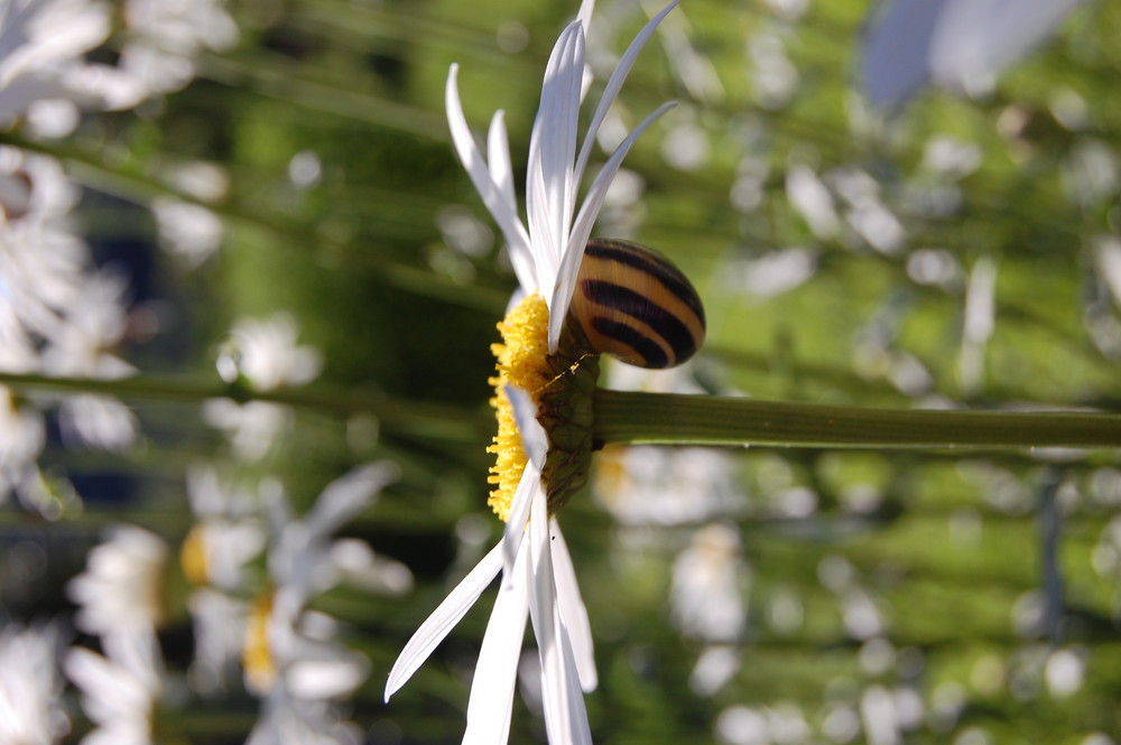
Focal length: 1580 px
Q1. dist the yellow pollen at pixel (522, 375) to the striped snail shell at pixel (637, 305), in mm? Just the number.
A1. 16

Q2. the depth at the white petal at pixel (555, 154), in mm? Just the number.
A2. 141

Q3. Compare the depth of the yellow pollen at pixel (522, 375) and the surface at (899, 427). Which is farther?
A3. yellow pollen at pixel (522, 375)

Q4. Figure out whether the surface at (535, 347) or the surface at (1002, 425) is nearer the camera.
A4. surface at (1002, 425)

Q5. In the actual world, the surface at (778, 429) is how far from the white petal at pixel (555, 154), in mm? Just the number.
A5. 33

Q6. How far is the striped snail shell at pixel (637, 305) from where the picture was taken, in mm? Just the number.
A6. 137

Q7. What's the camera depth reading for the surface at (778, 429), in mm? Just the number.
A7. 127

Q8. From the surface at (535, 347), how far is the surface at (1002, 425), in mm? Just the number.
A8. 45

